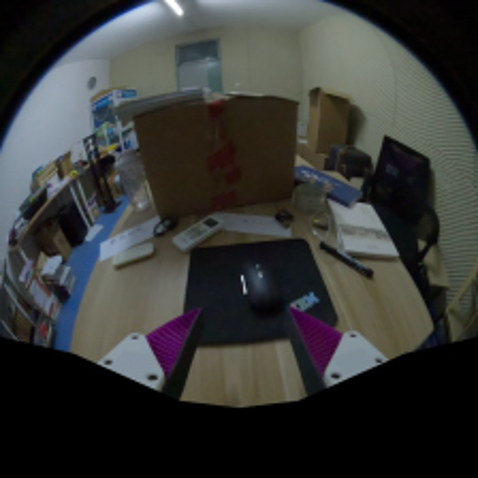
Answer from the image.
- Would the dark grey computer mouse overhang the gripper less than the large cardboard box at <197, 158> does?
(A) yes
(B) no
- (A)
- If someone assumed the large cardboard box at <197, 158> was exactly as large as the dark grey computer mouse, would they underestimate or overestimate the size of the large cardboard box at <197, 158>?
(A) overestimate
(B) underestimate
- (B)
